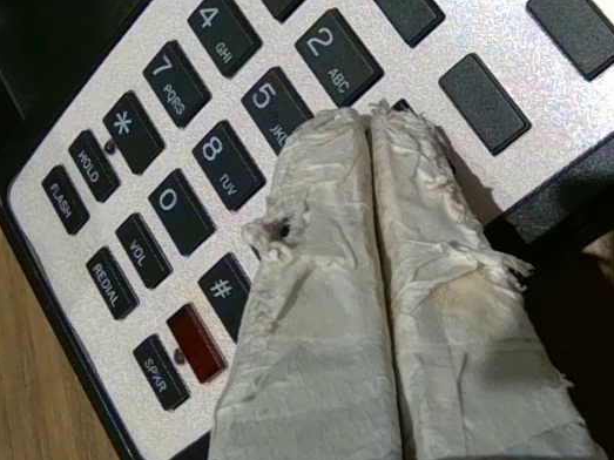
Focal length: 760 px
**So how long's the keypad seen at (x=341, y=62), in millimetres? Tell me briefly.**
The longest visible dimension of the keypad seen at (x=341, y=62) is 15 millimetres.

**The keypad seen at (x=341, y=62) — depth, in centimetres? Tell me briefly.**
The distance from the camera to the keypad seen at (x=341, y=62) is 12.8 centimetres.

